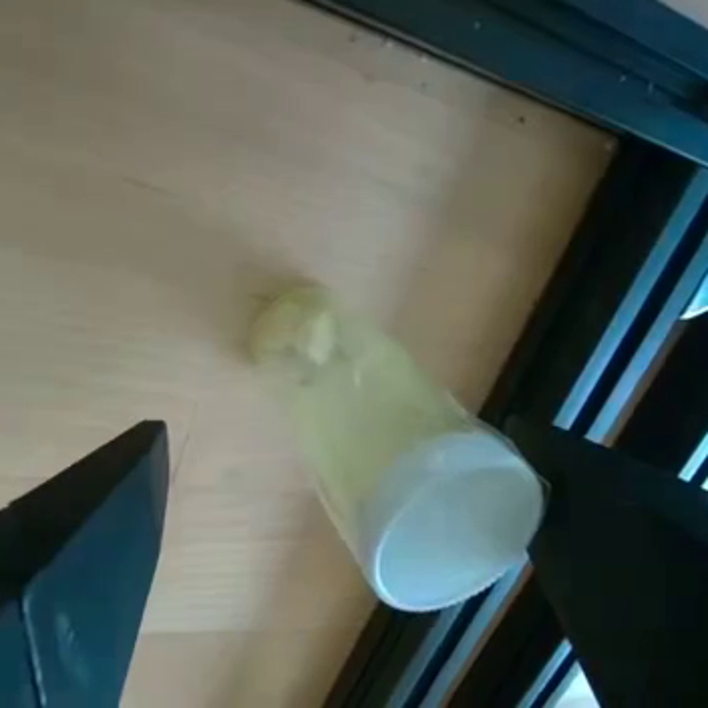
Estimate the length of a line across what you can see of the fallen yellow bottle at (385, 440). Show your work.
Real size ≈ 2.5 cm
Endpoints: (314, 483), (454, 399)
Size in the image = √((454 - 314)² + (483 - 399)²) = 163 px
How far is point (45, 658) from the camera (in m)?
0.062
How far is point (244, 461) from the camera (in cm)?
15.2
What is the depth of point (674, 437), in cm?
17.8
